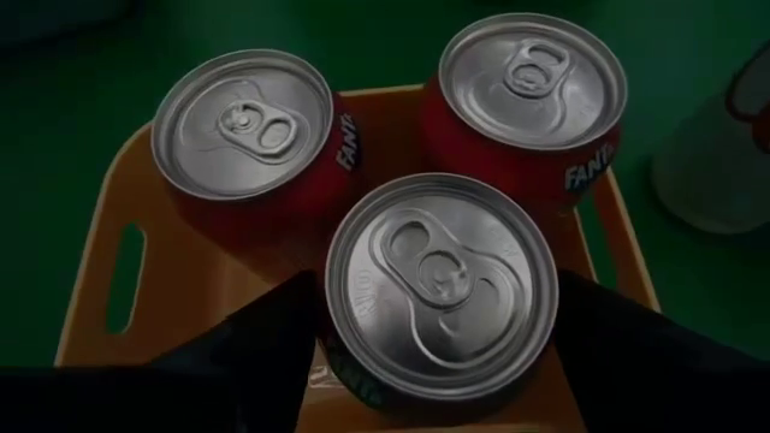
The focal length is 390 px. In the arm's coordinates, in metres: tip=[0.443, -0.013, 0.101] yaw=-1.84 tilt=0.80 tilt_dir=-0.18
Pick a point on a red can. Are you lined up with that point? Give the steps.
Red can: pixel (442, 290)
Spot straight below the gripper: (425, 285)
Error right in the picture: about 0.003 m
Error up in the picture: about -0.008 m
Picture right, in the arm's axes = (cos(yaw), sin(yaw)) = (cos(-1.84), sin(-1.84)) = (-0.266, -0.964)
Picture up, in the arm's axes = (-sin(yaw), cos(yaw)) = (0.964, -0.266)
Move = error right * picture right + error up * picture up = 0.003 * (-0.266, -0.964) + (-0.008) * (0.964, -0.266) = (-0.009, -0.001) m
Goal = tip + move = (0.443, -0.013) + (-0.009, -0.001) = (0.434, -0.014) m
Distance to move = sqrt((-0.009)^2 + (-0.001)^2) = 0.009 m
Lined up (within 0.02 m)? 0.009 < 0.02, so yes
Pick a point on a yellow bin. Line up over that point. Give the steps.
Yellow bin: pixel (98, 289)
Spot straight below the gripper: (425, 285)
Error right in the picture: about -0.130 m
Error up in the picture: about 0.009 m
Picture right, in the arm's axes = (cos(yaw), sin(yaw)) = (cos(-1.84), sin(-1.84)) = (-0.266, -0.964)
Picture up, in the arm's axes = (-sin(yaw), cos(yaw)) = (0.964, -0.266)
Move = error right * picture right + error up * picture up = -0.130 * (-0.266, -0.964) + 0.009 * (0.964, -0.266) = (0.043, 0.123) m
Goal = tip + move = (0.443, -0.013) + (0.043, 0.123) = (0.486, 0.110) m
Distance to move = sqrt(0.043^2 + 0.123^2) = 0.130 m
Lined up before the move (within 0.02 m)? 0.130 >= 0.02, so no
